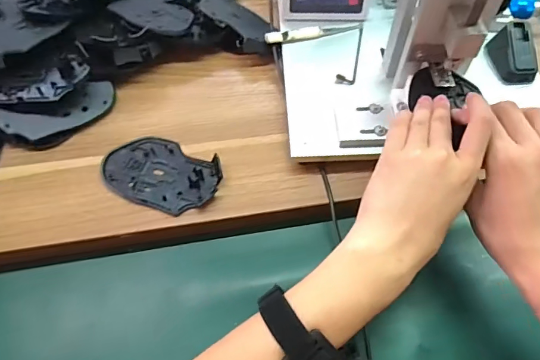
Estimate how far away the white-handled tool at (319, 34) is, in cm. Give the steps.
Opposite edges: (264, 39), (361, 27)
Actual size parallel to the image plane ≈ 11.6 cm
Size in pixels = sqrt((361 - 264)^2 + (39 - 27)^2) = 98 px
Focal length ≈ 420 px
Distance = focal length * actual size / size in pixels = 420 * 11.6 / 98 = 49.7 cm
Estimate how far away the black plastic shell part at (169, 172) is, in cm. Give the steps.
Opposite edges: (105, 157), (216, 193)
Actual size parallel to the image plane ≈ 11.5 cm
Size in pixels = sqrt((216 - 105)^2 + (193 - 157)^2) = 117 px
Distance = focal length * actual size / size in pixels = 420 * 11.5 / 117 = 41.3 cm
